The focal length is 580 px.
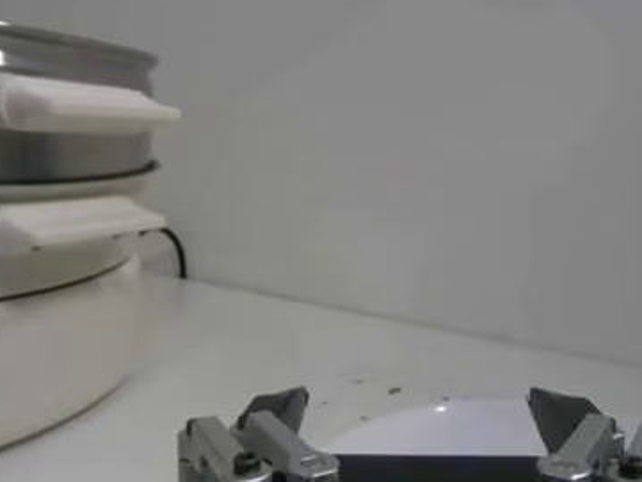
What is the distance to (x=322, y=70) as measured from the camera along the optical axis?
0.573 m

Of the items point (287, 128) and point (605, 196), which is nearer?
point (605, 196)

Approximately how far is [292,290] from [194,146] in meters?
0.184

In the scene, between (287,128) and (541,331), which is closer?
(541,331)

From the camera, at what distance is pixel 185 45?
62.3 centimetres

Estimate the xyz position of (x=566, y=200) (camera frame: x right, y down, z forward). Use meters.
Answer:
(0.224, -0.037, 0.508)

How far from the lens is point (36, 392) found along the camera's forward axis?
1.097 ft

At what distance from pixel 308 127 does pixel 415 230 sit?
14.8 centimetres

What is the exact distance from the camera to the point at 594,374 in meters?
0.490

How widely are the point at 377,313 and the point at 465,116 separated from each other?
0.217m

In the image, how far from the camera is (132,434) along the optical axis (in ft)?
1.196

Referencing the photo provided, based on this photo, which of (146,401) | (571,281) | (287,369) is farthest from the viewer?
(571,281)

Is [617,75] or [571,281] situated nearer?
[617,75]

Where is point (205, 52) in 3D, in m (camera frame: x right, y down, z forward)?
(-0.114, -0.191, 0.616)

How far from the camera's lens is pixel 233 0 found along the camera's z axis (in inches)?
23.41

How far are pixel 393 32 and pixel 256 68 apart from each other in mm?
144

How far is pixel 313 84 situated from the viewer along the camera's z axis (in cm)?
57.9

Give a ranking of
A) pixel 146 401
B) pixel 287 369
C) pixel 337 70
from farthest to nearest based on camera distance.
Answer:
pixel 337 70 → pixel 287 369 → pixel 146 401

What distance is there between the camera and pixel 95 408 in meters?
0.392

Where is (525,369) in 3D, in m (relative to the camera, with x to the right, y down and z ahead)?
(0.182, 0.113, 0.494)

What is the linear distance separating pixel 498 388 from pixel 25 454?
12.83 inches

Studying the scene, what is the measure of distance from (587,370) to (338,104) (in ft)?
1.126

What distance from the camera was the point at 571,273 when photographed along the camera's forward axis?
1.703 ft
